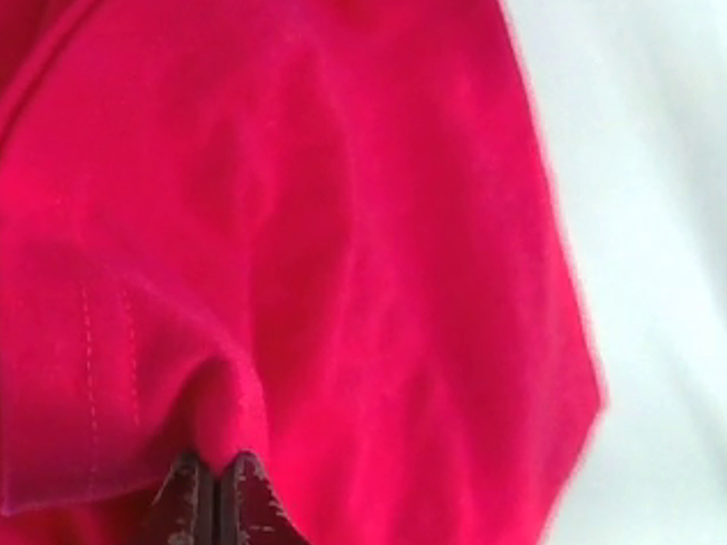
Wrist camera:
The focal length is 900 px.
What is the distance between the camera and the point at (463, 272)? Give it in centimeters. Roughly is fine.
26 centimeters.
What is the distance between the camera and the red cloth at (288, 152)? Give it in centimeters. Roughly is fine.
20 centimeters.
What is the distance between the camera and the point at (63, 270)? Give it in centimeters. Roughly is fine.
15 centimeters.
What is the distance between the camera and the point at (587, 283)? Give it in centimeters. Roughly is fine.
35 centimeters.
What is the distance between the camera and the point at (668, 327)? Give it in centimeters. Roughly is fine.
41 centimeters.
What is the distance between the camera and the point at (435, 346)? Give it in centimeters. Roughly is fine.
25 centimeters.
